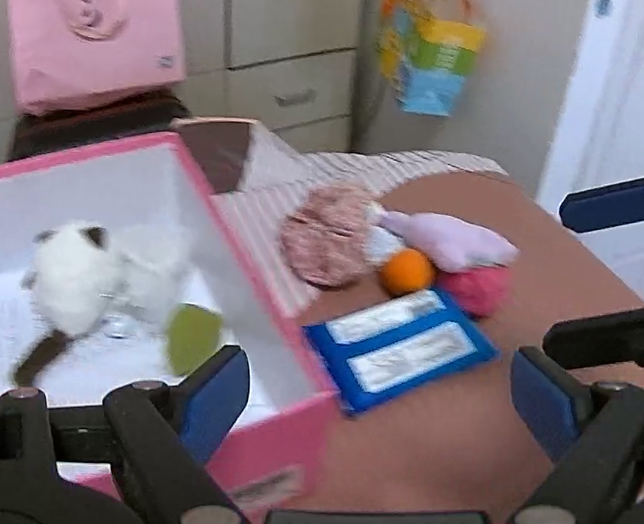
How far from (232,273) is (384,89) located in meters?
1.086

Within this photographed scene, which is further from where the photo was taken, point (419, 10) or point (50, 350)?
point (419, 10)

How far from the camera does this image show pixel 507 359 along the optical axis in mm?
431

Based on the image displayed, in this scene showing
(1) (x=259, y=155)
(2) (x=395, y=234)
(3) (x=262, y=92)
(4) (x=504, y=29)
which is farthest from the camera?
(3) (x=262, y=92)

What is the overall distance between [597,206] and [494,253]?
268 mm

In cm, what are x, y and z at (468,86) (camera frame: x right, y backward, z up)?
(27.7, -103.0, 33.4)

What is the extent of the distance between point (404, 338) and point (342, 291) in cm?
8.3

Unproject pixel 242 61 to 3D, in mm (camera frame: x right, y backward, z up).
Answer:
(-184, -1212, 443)

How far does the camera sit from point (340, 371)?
39.8 centimetres

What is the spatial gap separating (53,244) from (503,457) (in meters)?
0.352

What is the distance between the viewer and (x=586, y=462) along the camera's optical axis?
0.070m

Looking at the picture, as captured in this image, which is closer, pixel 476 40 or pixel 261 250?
pixel 261 250

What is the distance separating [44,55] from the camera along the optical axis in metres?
0.859

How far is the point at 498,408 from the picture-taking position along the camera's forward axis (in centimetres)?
39.5

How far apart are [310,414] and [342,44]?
48.02 inches

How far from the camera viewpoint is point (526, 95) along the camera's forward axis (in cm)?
89.8

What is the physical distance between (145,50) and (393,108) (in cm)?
62.4

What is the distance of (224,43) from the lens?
1161 millimetres

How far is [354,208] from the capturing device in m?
0.476

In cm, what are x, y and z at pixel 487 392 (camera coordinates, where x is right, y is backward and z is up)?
(12.1, -40.5, -9.8)

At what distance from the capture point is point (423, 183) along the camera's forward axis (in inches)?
24.53

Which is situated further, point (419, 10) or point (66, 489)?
point (419, 10)

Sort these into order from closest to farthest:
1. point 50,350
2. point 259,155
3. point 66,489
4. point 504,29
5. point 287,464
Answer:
point 66,489 < point 287,464 < point 50,350 < point 259,155 < point 504,29
